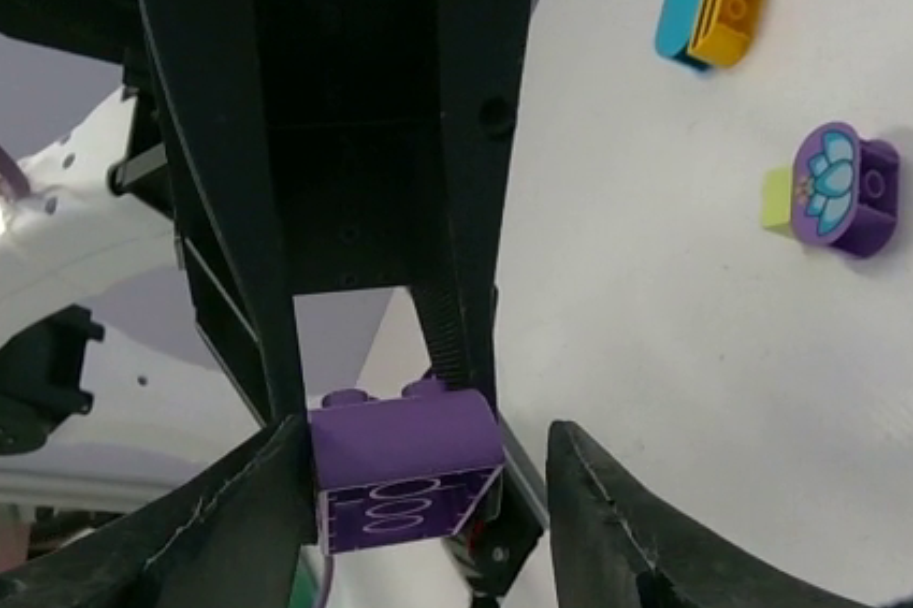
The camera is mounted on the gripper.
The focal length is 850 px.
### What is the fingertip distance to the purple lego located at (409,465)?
Approximately 0.7cm

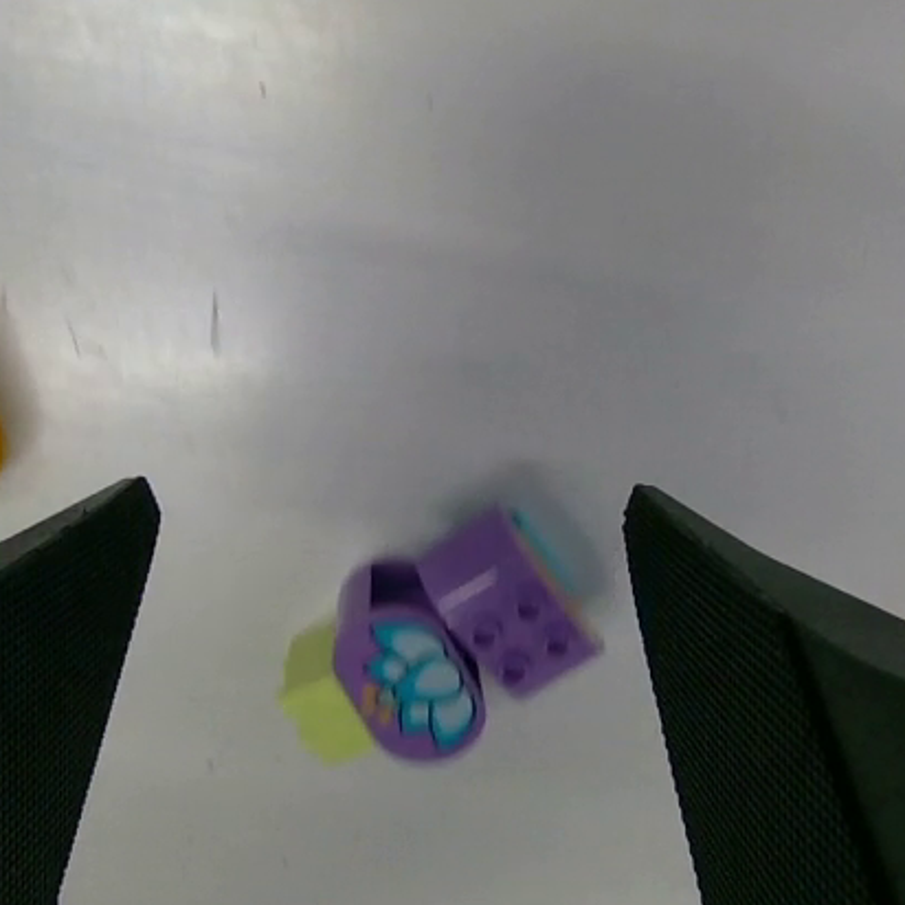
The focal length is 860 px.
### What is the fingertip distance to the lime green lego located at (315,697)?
Approximately 15.3cm

